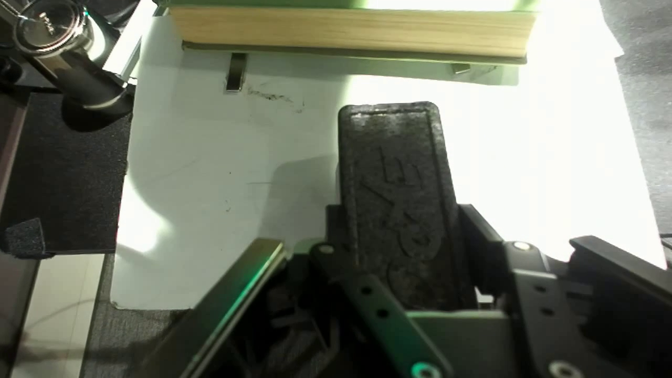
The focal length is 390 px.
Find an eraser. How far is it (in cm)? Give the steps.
Location: (390, 163)
Opposite edges: (345, 219), (455, 198)
Size in the image = √((455 - 345)² + (219 - 198)²) = 112 px
Actual size ≈ 4.5 cm
Distance from the camera = focal length × actual size / size in the image = 390 × 4.5 / 112 = 15.7 cm
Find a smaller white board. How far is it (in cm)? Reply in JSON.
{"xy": [199, 210], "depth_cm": 23.1}
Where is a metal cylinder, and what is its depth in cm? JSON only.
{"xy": [50, 31], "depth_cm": 25.8}
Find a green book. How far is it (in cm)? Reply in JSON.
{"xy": [341, 34], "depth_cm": 22.3}
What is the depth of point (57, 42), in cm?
25.6
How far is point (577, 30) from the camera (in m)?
0.235
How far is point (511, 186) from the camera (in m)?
0.211
